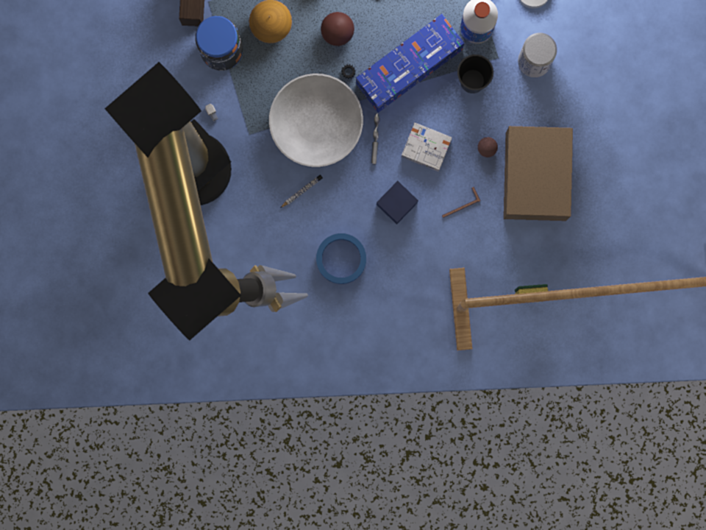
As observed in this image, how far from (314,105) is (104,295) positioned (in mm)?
556

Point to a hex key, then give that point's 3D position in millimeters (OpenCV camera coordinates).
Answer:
(465,205), at (220, -116, 3713)

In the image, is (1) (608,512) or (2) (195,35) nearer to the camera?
(2) (195,35)

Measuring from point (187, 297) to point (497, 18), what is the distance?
0.884m

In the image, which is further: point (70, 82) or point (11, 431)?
point (11, 431)

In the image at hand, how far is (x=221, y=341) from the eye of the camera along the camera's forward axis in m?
3.699

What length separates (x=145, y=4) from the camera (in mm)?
3755

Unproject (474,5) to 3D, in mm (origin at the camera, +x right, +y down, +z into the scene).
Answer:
(232, -495, 3611)

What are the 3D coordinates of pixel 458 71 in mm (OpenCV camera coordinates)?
(203, -372, 3644)

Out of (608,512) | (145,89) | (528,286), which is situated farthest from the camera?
(608,512)

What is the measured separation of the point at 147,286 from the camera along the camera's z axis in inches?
146.00

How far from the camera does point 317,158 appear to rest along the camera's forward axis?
370.5cm

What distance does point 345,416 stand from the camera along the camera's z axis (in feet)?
14.956

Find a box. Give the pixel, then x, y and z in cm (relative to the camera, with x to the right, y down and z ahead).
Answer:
(409, 63), at (11.1, -39.0, 367.1)

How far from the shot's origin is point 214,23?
3.609m

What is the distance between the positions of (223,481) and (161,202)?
60.61 inches

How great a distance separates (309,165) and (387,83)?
218 millimetres

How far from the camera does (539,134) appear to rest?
3641 millimetres

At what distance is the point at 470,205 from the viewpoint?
3.714 metres
